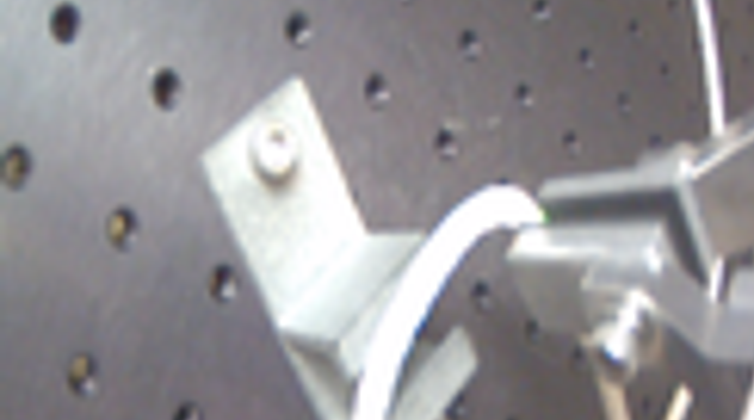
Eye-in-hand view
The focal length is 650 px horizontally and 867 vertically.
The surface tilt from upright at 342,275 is 3°.
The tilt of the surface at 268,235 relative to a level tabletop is 1°.
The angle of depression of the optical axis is 56°.
